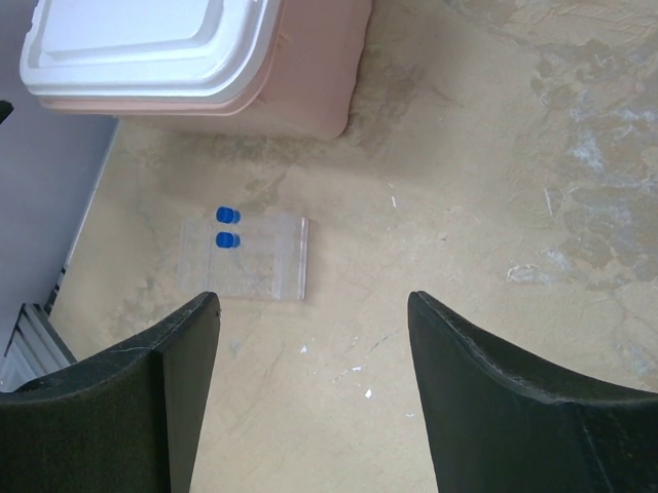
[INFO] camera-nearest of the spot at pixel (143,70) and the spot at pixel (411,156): The spot at pixel (143,70)
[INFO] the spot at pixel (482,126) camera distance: 33.5 cm
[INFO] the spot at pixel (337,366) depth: 37.6 cm
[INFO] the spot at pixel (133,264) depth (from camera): 54.6 cm
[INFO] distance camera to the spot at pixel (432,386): 11.8 cm
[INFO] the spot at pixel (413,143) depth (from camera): 36.4 cm
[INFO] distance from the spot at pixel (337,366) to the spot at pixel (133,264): 31.3 cm
